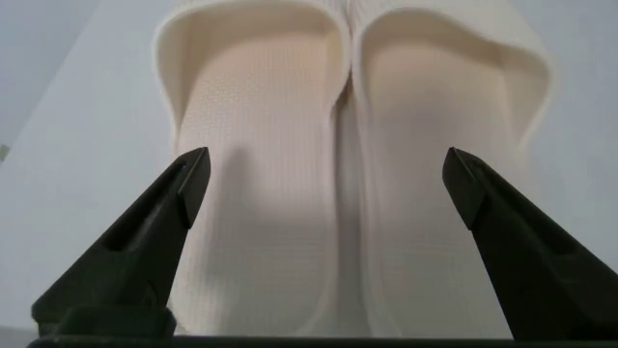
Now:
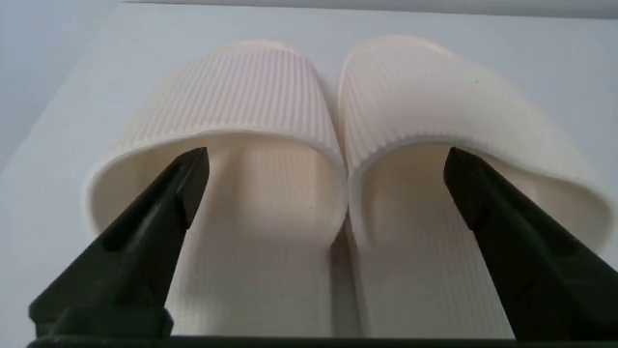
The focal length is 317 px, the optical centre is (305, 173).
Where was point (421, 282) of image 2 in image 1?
[403, 138]
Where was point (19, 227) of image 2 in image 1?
[88, 94]
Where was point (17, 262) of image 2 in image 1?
[91, 117]
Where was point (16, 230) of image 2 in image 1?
[86, 96]
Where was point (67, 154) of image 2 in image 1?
[118, 43]
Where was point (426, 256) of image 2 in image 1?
[408, 121]
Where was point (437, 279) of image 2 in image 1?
[416, 137]
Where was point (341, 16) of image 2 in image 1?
out of view
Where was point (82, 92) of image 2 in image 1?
out of view
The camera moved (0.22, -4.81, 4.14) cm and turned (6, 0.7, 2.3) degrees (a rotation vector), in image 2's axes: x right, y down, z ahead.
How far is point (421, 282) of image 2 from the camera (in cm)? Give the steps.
Same point in image 1: (403, 138)
Lens distortion: small
Corrected for the turn = (403, 138) rotated by (-6, -0.7, -2.3) degrees = (397, 168)
Shift in y = 168 - 282 = -114 px
Pixels from centre = 168 - 173 = -5 px
Depth = (focal length × move down - pixels from centre × move ahead) / shift = (317 × (-4.81) - (-5) × 4.14) / (-114) = (-1524.77 - (-20.7)) / (-114) = -1504.07 / (-114) = 13.2 cm
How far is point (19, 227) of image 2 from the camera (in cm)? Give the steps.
Same point in image 1: (88, 94)
Lens distortion: small
Corrected for the turn = (88, 94) rotated by (-6, -0.7, -2.3) degrees = (84, 137)
Shift in y = 137 - 227 = -90 px
Pixels from centre = 137 - 173 = -36 px
Depth = (focal length × move down - pixels from centre × move ahead) / shift = (317 × (-4.81) - (-36) × 4.14) / (-90) = (-1524.77 - (-149.04)) / (-90) = -1375.73 / (-90) = 15.3 cm
